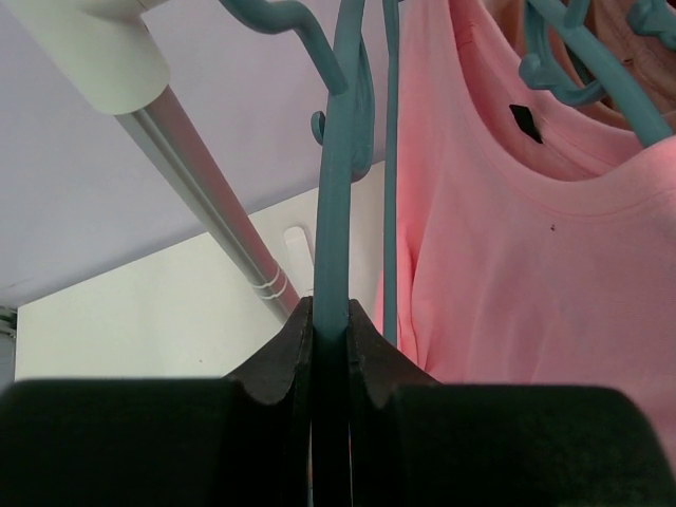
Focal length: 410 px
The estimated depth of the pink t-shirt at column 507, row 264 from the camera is 0.237 m.
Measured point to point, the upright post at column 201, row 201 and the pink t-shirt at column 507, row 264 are 0.171 m apart.
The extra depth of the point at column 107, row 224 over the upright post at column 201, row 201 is 0.376 m.
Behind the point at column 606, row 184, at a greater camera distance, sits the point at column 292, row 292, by 0.134 m.
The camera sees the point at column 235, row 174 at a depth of 0.544 m.
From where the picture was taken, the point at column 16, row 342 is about 0.590 m away.
